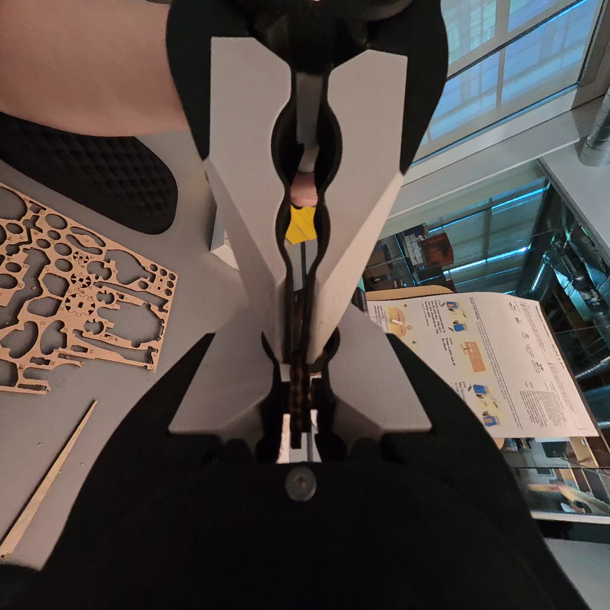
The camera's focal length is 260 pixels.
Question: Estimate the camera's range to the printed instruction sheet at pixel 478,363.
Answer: 49.3 cm

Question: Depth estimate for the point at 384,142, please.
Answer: 7.8 cm

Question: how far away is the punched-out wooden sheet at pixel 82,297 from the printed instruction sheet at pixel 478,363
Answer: 61.5 cm

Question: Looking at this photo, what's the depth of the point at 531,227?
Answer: 425.1 cm

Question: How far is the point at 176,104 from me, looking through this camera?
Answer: 19.5 cm

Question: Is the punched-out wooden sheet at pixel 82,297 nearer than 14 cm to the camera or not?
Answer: No

